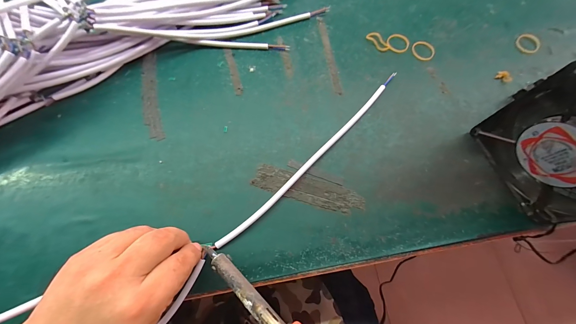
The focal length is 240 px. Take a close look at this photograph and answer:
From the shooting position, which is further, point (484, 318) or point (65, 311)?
point (484, 318)

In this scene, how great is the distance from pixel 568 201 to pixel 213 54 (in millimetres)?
432

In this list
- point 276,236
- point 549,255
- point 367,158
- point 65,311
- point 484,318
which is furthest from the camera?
point 484,318

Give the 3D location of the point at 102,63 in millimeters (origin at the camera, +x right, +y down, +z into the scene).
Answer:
(-229, -121, 300)

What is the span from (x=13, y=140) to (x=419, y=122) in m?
0.47

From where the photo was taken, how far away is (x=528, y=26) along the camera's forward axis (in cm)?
36.2

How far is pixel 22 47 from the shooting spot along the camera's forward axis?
240 millimetres

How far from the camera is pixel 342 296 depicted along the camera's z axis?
38.2 cm

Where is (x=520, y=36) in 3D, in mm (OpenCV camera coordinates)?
(340, -183, 355)

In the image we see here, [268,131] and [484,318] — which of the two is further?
[484,318]

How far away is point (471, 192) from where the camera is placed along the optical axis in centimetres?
27.0

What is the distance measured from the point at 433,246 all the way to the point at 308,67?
25.6 cm

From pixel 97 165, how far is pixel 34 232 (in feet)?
0.27

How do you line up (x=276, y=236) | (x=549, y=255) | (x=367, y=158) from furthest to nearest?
(x=549, y=255), (x=367, y=158), (x=276, y=236)

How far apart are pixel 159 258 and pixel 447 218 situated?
0.28 m

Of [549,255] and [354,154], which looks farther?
[549,255]

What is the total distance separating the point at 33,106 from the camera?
0.29 meters

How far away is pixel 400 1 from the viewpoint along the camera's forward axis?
375mm

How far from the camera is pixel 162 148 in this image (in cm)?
27.5

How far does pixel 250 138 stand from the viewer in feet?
0.94

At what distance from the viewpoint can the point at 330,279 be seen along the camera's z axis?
0.40 m

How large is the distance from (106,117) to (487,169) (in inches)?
17.74

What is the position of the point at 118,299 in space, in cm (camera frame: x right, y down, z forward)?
(-10.6, 8.6, 15.2)
